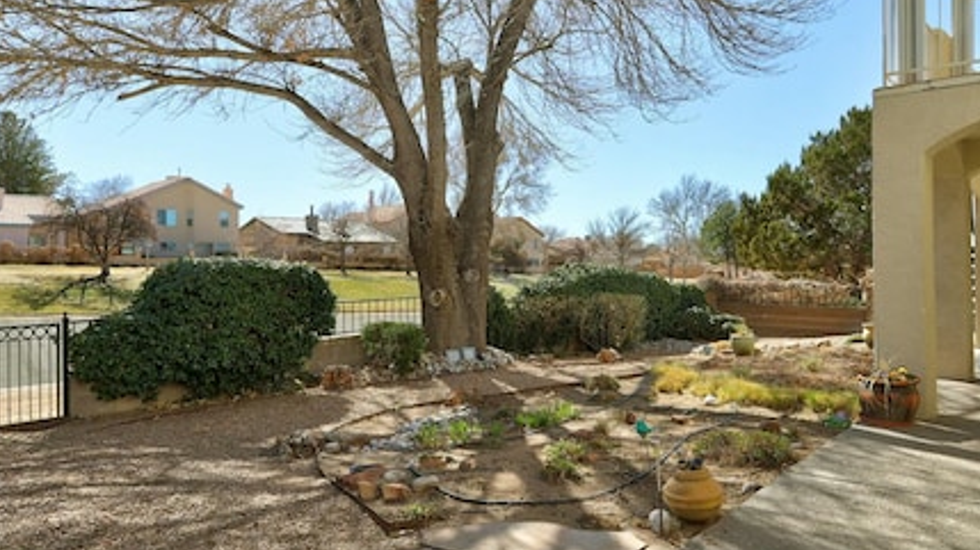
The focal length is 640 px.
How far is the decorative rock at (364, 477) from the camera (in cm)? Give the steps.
Edges: (341, 479), (383, 479)
Actual size ≈ 28.6 cm
Apparent size = 383 - 341 = 42 px
Distance = focal length × actual size / apparent size = 640 × 28.6 / 42 = 435.8 cm
